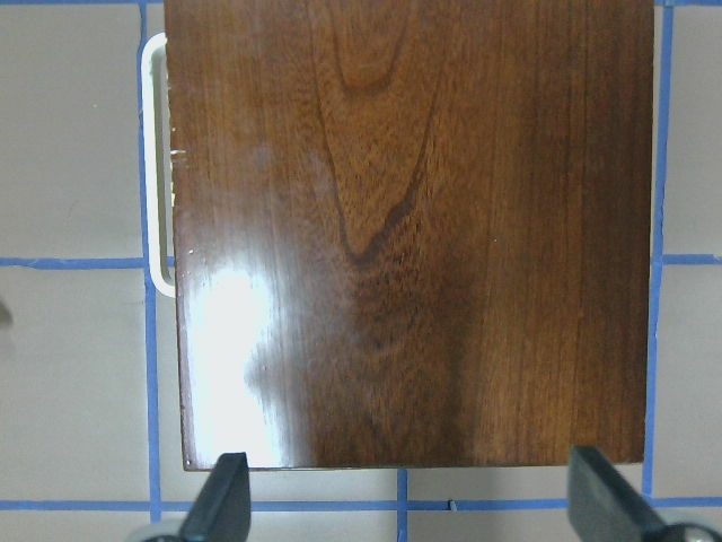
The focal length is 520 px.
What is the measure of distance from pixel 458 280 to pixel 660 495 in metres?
0.394

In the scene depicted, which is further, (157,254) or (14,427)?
(14,427)

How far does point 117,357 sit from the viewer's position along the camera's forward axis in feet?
1.646

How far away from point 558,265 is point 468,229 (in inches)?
2.12

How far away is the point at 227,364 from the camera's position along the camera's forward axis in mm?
288

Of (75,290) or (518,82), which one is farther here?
(75,290)

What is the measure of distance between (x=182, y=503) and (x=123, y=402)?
0.374ft

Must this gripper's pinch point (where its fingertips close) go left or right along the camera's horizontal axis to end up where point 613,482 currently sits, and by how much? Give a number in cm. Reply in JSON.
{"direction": "right", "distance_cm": 4.6}

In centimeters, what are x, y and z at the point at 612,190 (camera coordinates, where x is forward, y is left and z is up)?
(28.5, -13.5, 4.5)

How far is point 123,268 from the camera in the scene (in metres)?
0.496

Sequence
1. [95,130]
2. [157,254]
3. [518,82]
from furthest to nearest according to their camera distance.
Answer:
[95,130], [157,254], [518,82]

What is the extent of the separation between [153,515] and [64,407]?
13.7 cm

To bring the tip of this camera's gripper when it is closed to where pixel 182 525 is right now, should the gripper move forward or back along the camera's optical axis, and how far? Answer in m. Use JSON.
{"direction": "back", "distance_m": 0.047}

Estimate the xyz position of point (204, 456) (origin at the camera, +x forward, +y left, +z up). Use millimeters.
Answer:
(291, 89, -102)

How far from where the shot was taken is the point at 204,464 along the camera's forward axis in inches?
11.47

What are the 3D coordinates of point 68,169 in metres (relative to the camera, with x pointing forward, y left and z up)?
(0.490, 0.278, 0.097)

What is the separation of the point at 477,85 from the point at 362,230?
0.099m

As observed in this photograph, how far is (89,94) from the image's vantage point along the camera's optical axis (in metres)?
0.486

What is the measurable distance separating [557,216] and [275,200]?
0.505 ft

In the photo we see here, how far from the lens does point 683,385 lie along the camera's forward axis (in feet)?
1.664

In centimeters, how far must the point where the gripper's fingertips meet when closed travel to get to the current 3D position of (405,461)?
14.3

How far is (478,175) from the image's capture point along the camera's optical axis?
28.4 cm

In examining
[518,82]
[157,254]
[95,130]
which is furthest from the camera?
[95,130]

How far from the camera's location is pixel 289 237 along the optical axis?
0.284 m

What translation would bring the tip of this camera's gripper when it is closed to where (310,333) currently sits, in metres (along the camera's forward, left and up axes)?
(0.128, 0.042, 0.024)

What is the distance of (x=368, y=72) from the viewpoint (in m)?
0.278

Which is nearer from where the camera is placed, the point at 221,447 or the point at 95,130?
the point at 221,447
